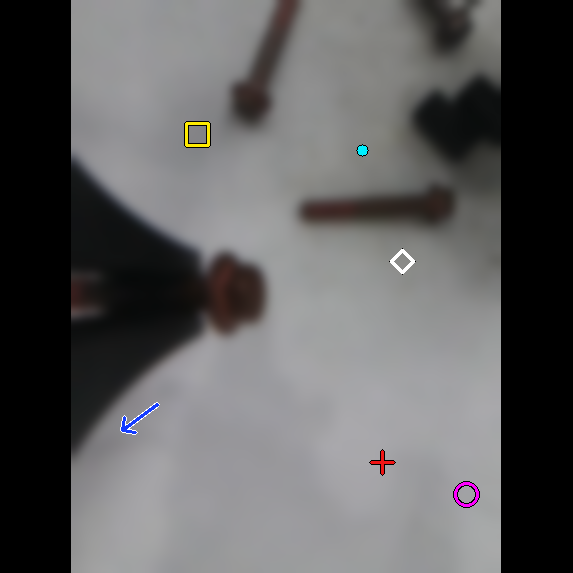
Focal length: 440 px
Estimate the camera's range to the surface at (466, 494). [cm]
21.0 cm
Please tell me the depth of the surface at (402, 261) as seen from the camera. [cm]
22.0 cm
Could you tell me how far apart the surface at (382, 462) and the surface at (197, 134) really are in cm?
18.4 cm
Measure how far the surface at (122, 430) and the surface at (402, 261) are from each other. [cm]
15.7 cm
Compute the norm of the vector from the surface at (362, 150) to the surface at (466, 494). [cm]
17.5 cm
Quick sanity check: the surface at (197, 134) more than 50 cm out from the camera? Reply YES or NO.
NO
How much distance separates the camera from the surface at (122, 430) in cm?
20.8 cm
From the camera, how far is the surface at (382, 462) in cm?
21.0 cm
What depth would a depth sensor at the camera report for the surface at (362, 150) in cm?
22.4 cm
